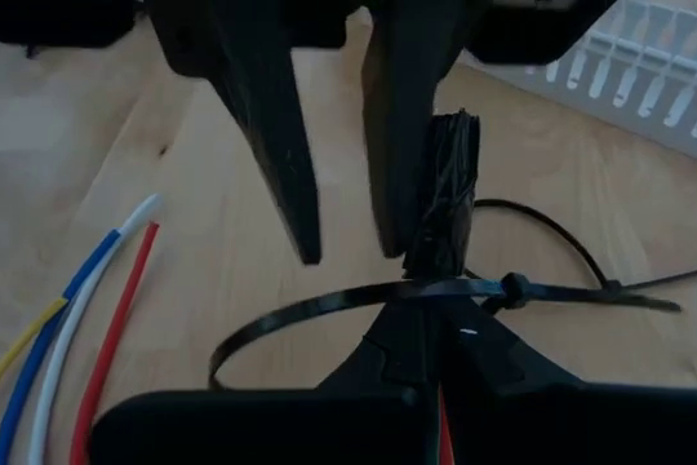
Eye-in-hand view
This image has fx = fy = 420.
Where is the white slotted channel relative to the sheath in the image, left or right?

Right.

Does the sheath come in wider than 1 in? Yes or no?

No.

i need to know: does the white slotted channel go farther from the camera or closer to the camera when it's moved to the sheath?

Closer.

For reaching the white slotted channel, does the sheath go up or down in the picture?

Up.

